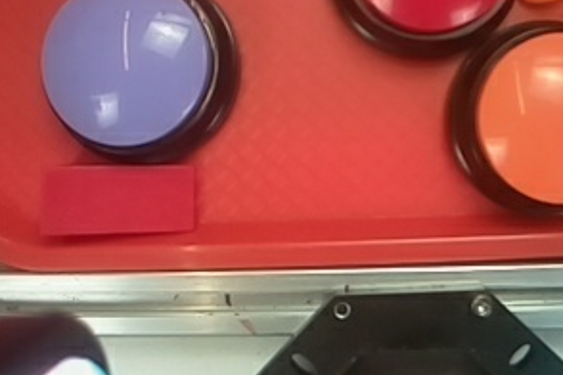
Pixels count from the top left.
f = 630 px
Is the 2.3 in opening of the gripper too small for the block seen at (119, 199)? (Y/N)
N.
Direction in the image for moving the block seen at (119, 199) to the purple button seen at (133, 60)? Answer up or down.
Up.
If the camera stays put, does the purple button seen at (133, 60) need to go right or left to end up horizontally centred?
Right.
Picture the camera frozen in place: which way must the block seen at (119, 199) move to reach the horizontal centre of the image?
Right.
